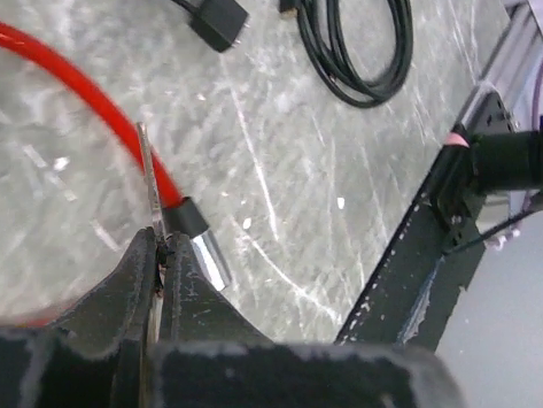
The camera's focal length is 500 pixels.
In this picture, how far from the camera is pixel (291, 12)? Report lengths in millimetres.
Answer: around 394 mm
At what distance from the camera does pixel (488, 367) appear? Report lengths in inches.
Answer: around 23.6 in
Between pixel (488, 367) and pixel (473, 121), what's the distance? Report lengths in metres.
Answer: around 0.274 m
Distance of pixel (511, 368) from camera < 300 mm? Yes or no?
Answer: no
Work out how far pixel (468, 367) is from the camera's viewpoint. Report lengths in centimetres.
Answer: around 56.8 cm
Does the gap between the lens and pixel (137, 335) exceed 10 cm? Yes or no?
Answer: no
